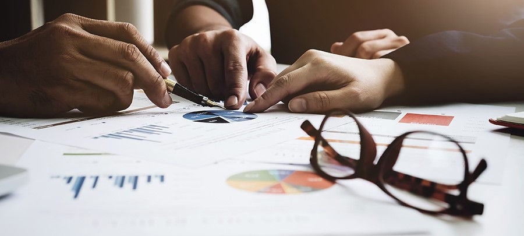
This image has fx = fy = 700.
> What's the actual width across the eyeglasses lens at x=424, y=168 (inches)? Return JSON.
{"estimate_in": 1.9}
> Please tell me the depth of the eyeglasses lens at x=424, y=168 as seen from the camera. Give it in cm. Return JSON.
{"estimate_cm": 43.8}
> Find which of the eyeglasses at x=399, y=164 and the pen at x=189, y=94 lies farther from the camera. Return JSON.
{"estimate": "pen"}
